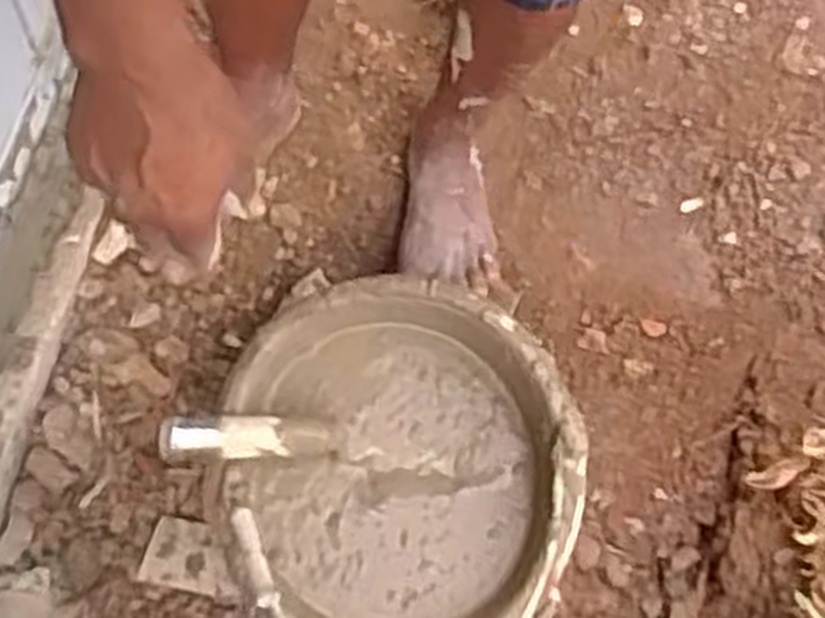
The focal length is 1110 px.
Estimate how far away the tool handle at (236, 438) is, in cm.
81.8
